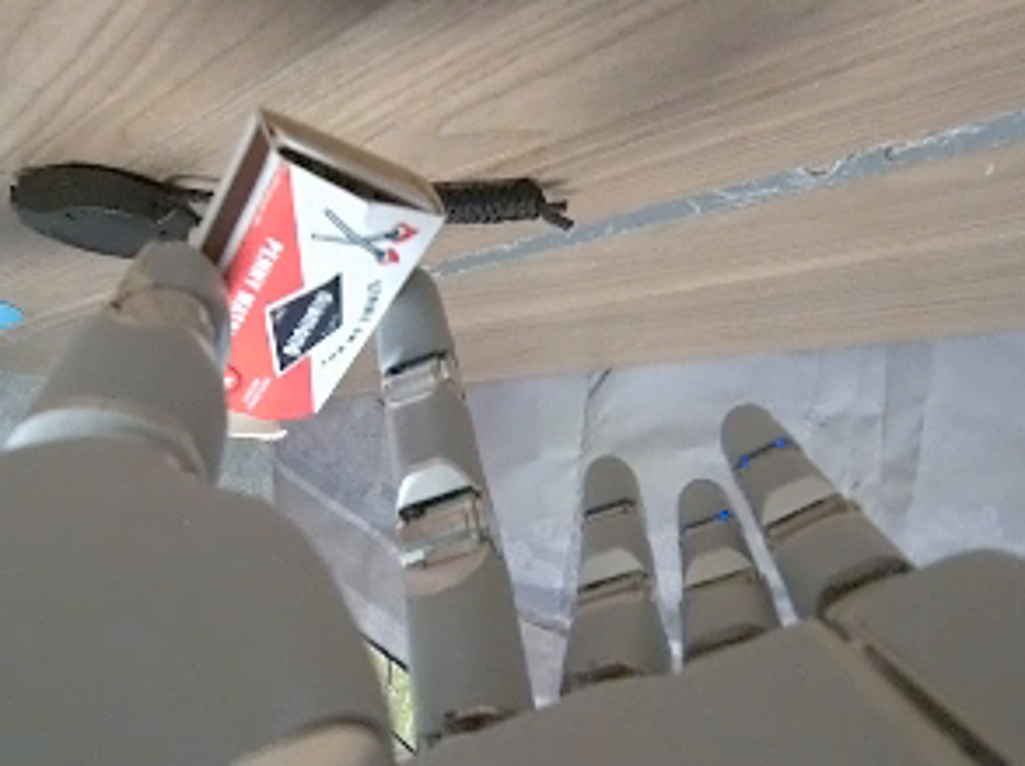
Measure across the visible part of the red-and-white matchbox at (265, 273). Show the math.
Actual span ≈ 3.7 cm
Edge pixels: (195, 237), (375, 331)
Span in the image = √((375 − 195)² + (331 − 237)²) = 203 px
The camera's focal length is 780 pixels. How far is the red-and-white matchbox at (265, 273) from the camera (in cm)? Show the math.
Depth = focal length × actual span / span in the image = 780 × 3.7 / 203 = 14.2 cm
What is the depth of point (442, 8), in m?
0.199
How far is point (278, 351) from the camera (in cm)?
14.6
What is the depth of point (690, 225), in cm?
32.9
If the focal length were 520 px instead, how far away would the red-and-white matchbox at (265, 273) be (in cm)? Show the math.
Depth = focal length × actual span / span in the image = 520 × 3.7 / 203 = 9.5 cm
